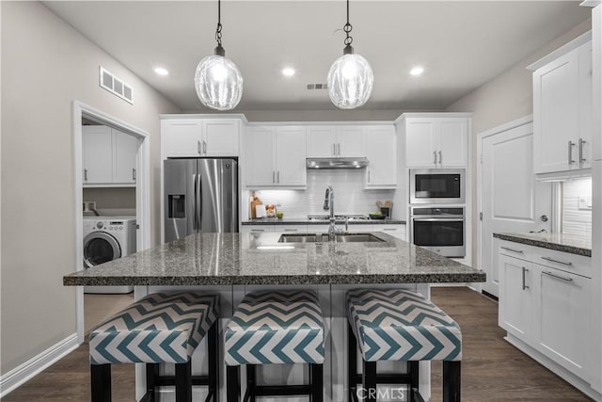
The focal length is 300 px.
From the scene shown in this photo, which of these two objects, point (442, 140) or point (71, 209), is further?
point (442, 140)

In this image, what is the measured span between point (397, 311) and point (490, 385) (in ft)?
4.39

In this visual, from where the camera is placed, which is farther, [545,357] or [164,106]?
[164,106]

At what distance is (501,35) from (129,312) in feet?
11.4

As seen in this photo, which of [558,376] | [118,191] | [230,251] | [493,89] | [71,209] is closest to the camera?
[230,251]

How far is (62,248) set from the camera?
2.40 meters

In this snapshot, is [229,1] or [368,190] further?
[368,190]

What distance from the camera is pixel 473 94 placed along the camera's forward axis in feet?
13.3

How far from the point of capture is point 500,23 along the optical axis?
251 cm

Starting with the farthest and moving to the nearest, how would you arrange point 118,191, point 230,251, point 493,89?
point 118,191 → point 493,89 → point 230,251

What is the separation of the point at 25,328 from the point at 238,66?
289cm

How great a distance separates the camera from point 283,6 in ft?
7.46

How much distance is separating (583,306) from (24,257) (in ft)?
11.7

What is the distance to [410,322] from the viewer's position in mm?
1111

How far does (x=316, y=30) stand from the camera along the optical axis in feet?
8.54

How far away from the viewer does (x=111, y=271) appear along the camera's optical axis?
44.0 inches

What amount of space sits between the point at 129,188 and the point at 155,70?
1.96 m

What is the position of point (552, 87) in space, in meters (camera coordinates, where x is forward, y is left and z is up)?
(2.26, -1.88, 0.85)

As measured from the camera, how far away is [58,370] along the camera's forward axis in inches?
84.7

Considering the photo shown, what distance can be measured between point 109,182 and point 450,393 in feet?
14.9

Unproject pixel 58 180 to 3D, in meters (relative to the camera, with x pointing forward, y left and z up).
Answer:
(2.37, 1.90, 0.16)

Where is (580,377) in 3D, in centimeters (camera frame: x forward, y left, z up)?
(181, -167, -106)

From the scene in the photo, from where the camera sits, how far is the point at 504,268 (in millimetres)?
2482
